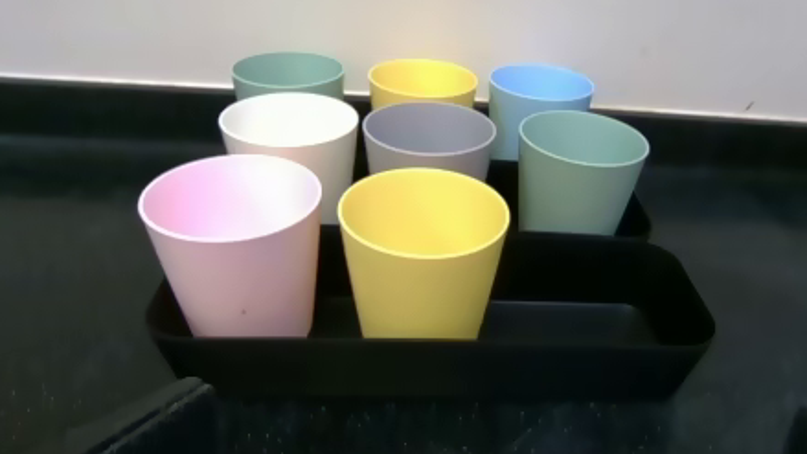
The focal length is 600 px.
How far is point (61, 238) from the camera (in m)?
0.365
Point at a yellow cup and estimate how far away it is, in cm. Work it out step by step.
Pixel: (423, 215)
Endpoints: (421, 336), (424, 167)
Size in the image = √((424 - 421)² + (336 - 167)²) = 169 px
Actual size ≈ 8.1 cm
Distance = focal length · actual size / size in the image = 600 · 8.1 / 169 = 28.8 cm
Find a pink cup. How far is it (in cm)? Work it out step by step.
Pixel: (228, 206)
Endpoints: (229, 157), (229, 335)
Size in the image = 335 - 157 = 178 px
Actual size ≈ 8.2 cm
Distance = focal length · actual size / size in the image = 600 · 8.2 / 178 = 27.6 cm
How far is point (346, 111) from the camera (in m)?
0.336
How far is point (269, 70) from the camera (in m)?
0.398
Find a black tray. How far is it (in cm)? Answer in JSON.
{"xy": [600, 326], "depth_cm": 33.3}
